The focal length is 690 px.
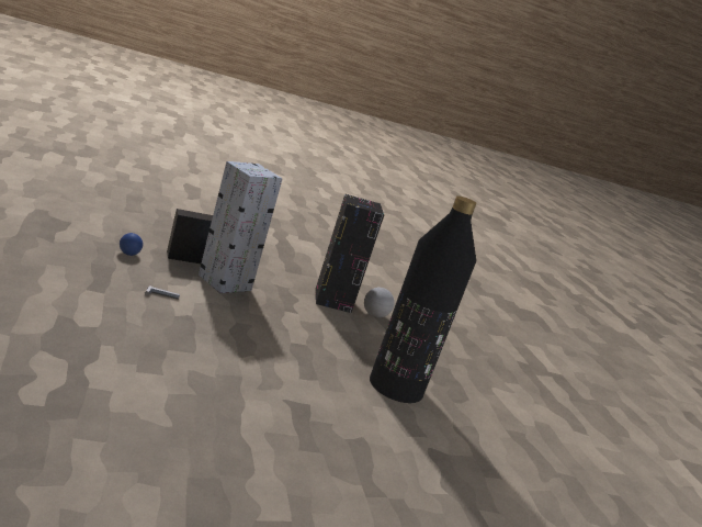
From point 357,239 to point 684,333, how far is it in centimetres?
106.1

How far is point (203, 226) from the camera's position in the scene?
123.6 cm

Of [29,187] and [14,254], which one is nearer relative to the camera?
[14,254]

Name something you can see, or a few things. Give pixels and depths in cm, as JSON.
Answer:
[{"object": "ball", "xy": [131, 244], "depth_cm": 118.4}, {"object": "box", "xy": [239, 226], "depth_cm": 113.6}]

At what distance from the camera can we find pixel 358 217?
1.198 meters

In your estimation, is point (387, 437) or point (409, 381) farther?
point (409, 381)

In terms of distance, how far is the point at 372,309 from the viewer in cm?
125.3

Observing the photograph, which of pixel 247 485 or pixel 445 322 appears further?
pixel 445 322

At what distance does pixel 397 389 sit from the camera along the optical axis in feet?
3.324

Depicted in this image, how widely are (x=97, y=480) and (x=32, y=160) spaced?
1025 millimetres

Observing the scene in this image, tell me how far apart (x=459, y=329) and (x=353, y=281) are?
25.2 cm

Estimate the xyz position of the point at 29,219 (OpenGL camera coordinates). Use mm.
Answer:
(-574, 79, -1221)

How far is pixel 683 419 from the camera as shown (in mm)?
1273

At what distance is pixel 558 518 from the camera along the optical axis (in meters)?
0.870

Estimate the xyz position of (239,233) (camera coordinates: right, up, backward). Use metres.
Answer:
(-0.186, 0.050, -1.143)

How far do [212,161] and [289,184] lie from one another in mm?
226

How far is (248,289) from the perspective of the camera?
3.988 feet

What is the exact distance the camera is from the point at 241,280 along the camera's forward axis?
119.5 centimetres
